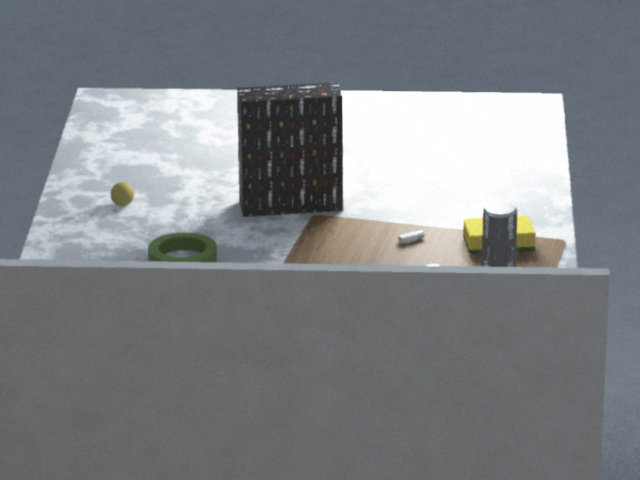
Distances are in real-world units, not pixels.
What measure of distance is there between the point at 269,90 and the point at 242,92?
44 millimetres

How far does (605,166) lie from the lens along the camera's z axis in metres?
6.66

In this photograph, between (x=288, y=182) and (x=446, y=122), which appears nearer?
(x=288, y=182)

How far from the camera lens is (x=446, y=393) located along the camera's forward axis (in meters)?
3.67

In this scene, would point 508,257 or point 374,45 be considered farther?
point 374,45

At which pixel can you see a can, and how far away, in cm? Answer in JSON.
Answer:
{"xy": [499, 235], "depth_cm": 408.8}

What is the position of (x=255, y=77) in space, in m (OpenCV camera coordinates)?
(-0.173, -0.437, 7.207)

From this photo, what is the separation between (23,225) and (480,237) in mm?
2329

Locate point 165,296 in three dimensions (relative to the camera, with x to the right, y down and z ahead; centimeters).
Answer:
(-20.9, 7.6, 362.3)

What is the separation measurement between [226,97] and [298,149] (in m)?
0.53

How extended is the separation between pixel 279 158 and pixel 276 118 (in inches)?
2.79

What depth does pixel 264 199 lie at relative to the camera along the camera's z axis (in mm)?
4384

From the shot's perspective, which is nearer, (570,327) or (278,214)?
(570,327)

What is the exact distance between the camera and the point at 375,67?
7267 millimetres

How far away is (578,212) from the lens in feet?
21.05

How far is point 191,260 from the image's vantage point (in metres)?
4.19

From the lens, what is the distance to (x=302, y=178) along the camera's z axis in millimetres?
4377

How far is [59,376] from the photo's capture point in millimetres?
3684
